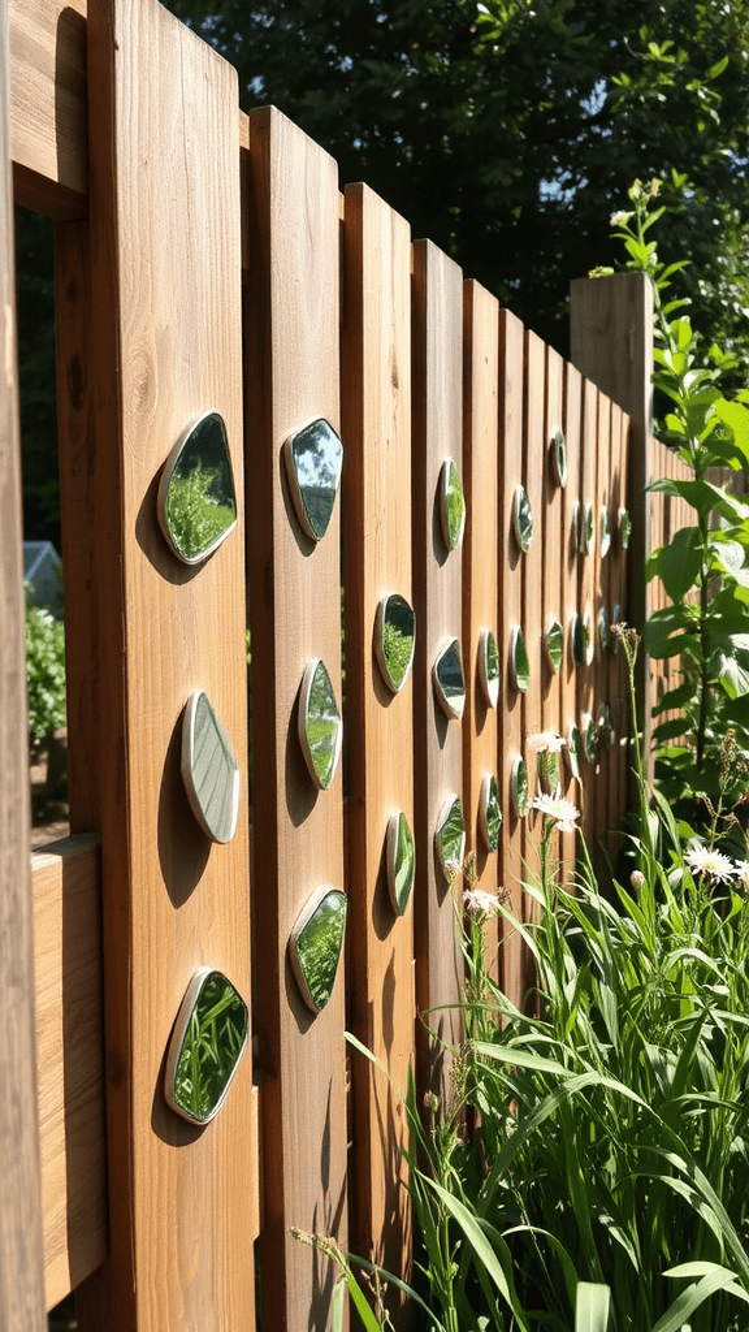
what's the gap in depth from the mirror reflecting greenery at (x=206, y=1047) to the vertical fence plank at (x=373, y=705) 0.49 meters
What's the front-to-back distance from point (x=95, y=1089) to point (x=602, y=1137), relative to the camera? 0.71 meters
Find the depth of point (x=125, y=621). 1.58 meters
Tell me how far it is between point (x=125, y=621) and the vertical fence plank at (x=373, y=705). 0.66 meters
